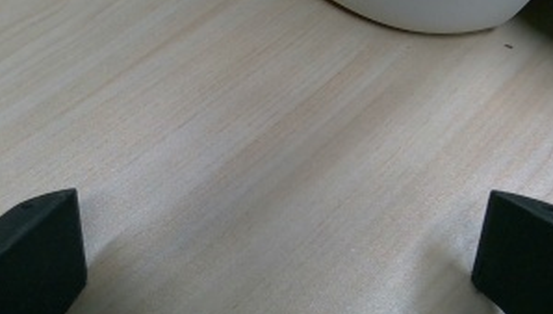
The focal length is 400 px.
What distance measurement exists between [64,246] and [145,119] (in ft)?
0.173

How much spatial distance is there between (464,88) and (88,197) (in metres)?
0.116

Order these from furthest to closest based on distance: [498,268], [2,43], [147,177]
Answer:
[2,43] → [147,177] → [498,268]

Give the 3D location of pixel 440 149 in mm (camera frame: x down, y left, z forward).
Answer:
(-2, -46, 119)

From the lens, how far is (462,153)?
4.68 inches

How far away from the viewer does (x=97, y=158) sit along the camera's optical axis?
4.32 inches

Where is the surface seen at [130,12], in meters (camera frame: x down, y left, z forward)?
(-0.050, 0.051, 0.138)

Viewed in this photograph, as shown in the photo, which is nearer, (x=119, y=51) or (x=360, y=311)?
(x=360, y=311)

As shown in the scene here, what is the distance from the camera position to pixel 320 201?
108mm

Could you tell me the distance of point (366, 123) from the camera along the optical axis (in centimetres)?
12.2

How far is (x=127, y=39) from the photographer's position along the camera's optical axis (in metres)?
0.132

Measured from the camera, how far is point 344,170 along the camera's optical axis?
11.3cm

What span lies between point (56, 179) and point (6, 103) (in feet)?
0.109

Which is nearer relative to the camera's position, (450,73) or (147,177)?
(147,177)

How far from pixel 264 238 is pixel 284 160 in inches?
0.92

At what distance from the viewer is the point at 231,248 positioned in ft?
0.329

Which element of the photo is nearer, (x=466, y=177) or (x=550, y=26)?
(x=466, y=177)

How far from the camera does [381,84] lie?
0.424 feet

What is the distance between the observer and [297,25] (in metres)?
0.139

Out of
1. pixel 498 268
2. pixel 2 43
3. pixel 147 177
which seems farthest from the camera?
pixel 2 43

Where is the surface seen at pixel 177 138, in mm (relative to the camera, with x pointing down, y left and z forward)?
(-5, 29, 115)

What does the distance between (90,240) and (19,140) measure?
4.0 centimetres

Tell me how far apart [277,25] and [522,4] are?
0.076 metres
